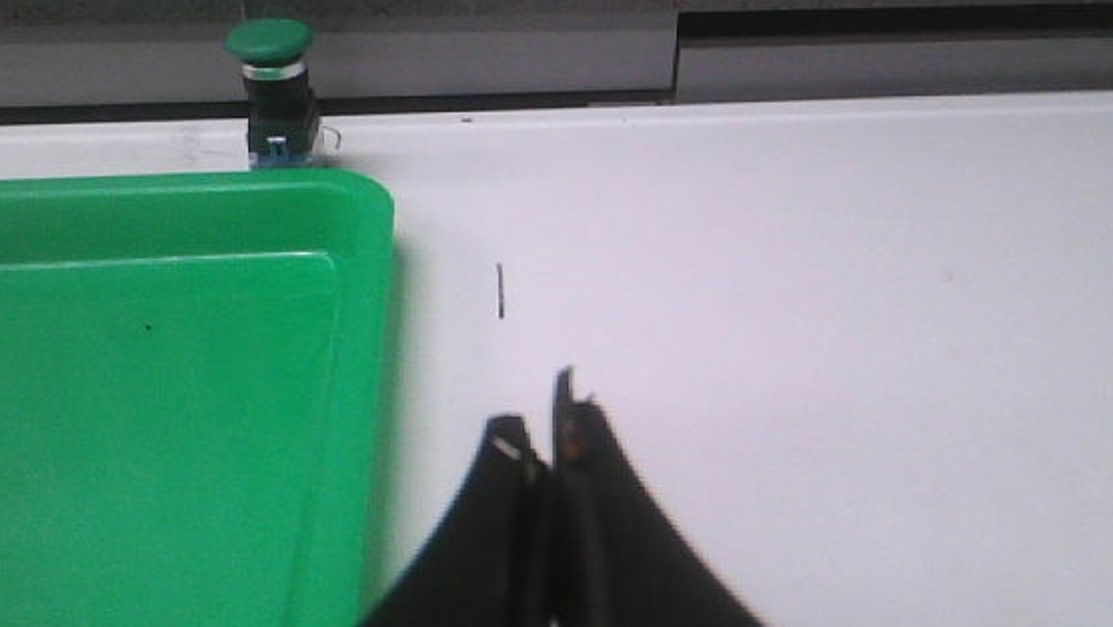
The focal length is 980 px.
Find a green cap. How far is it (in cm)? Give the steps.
Location: (259, 41)
Opposite edges: (227, 42), (311, 42)
Size in pixels = 311 − 227 = 84 px
Physical size ≈ 3.7 cm
Distance = focal length × physical size / size in pixels = 980 × 3.7 / 84 = 43.2 cm
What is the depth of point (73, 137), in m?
0.522
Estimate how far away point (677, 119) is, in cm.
53.7
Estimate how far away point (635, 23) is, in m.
0.533
